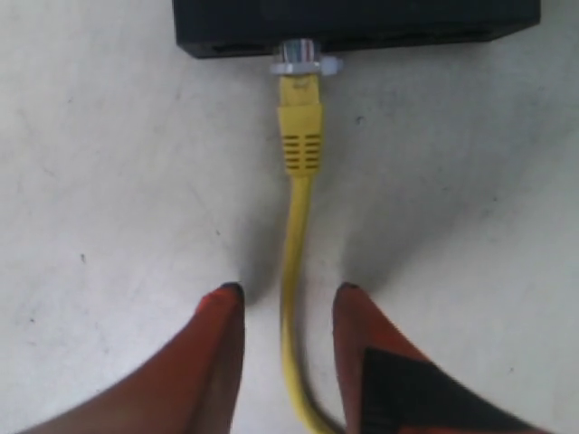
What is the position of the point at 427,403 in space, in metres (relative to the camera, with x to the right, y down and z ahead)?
(0.021, 0.031, 0.067)

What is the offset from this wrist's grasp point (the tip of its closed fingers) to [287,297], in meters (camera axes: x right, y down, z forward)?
(-0.002, -0.003, 0.009)

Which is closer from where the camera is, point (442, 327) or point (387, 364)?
point (387, 364)

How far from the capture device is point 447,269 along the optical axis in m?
0.131

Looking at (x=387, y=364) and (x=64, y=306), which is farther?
(x=64, y=306)

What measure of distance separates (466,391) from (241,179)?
0.254 feet

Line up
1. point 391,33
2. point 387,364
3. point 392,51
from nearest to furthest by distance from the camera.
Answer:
point 387,364, point 391,33, point 392,51

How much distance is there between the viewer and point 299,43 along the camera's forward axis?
0.100 m

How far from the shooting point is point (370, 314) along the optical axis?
9.8 centimetres

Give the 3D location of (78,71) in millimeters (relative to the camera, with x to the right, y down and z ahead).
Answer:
(-56, -34, 121)

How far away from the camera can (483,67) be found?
0.123 meters

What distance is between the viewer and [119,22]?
119mm

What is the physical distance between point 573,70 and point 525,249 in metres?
0.051

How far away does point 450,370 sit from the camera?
0.448 feet

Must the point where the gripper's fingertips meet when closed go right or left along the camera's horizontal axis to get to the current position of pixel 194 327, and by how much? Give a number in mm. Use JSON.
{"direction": "left", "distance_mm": 20}

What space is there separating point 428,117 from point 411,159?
0.012 metres

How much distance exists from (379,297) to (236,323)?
5.1 cm

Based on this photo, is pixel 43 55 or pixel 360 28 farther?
pixel 43 55

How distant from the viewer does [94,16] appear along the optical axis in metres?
0.119

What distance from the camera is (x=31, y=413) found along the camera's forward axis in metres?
0.136

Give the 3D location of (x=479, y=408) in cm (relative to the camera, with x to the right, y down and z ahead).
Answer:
(2.9, 3.2, 6.7)

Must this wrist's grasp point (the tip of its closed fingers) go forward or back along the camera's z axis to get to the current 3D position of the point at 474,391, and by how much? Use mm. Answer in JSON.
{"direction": "forward", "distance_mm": 18}

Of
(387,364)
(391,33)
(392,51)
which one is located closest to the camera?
(387,364)

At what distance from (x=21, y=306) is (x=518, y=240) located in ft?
0.478

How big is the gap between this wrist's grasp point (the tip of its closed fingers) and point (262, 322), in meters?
0.017

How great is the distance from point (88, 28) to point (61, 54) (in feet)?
0.033

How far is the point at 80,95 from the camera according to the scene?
12.2 cm
